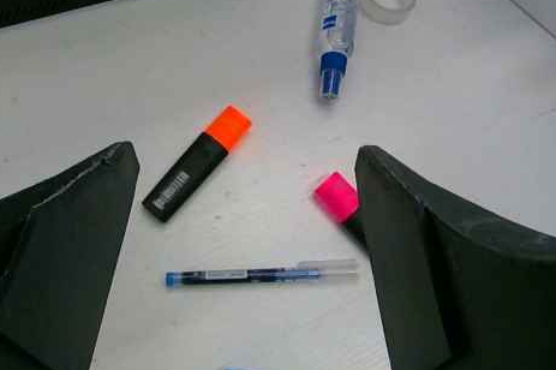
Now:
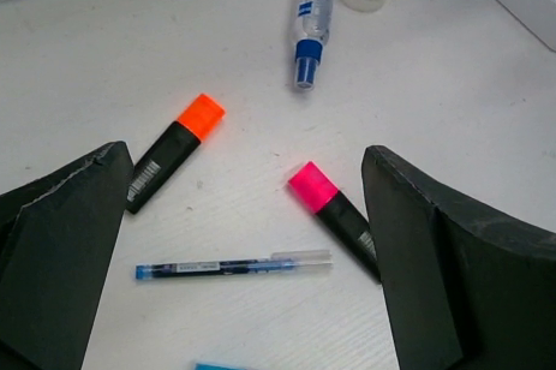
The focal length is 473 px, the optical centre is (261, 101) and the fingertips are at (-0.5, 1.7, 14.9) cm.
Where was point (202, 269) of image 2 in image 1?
[230, 277]
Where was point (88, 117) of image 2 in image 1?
[120, 128]
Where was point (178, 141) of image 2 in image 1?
[206, 151]
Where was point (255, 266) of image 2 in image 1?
[282, 274]
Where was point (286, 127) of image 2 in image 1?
[312, 138]
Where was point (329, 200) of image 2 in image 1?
[355, 209]
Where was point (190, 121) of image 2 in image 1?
[218, 133]
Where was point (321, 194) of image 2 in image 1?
[347, 203]
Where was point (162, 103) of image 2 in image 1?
[191, 116]
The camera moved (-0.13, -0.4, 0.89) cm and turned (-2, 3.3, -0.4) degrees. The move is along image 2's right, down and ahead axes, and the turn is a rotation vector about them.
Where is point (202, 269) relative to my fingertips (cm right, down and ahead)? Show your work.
In image 1: (230, 277)
Lens distortion: small
Without the rotation = (230, 277) rotated by (2, -3.3, 0.4) degrees = (202, 259)
Parallax in y = 259 - 269 = -10 px
Pixels from centre = 259 - 101 = 158 px
Depth = (focal length * move down - pixels from centre * move ahead) / parallax = (473 * (-0.4) - 158 * 0.89) / (-10) = (-189.2 - 140.62) / (-10) = -329.82 / (-10) = 33.0 cm
Right of the camera = (x - centre x) * depth / focal length = (202 - 261) * 33.0 / 473 = -4.1 cm
Down from the camera = (y - centre y) * depth / focal length = (269 - 101) * 33.0 / 473 = 11.7 cm
Offset = (right, down, depth) - fingertips = (-4.1, 11.7, 33.0) - (-0.5, 1.7, 14.9) = (-3.6, 10.0, 18.1) cm
Between the fingers? no
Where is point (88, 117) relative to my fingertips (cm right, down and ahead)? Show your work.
In image 1: (120, 128)
Lens distortion: small
Without the rotation = (120, 128) rotated by (2, -3.3, 0.4) degrees = (90, 111)
Parallax in y = 111 - 117 = -6 px, too small to triangulate
Depth ≈ 36.8 cm
Right of the camera = (x - centre x) * depth / focal length = (88 - 261) * 36.8 / 473 = -13.5 cm
Down from the camera = (y - centre y) * depth / focal length = (117 - 101) * 36.8 / 473 = 1.2 cm
Offset = (right, down, depth) - fingertips = (-13.5, 1.2, 36.8) - (-0.5, 1.7, 14.9) = (-13.0, -0.5, 21.9) cm
Between the fingers? no
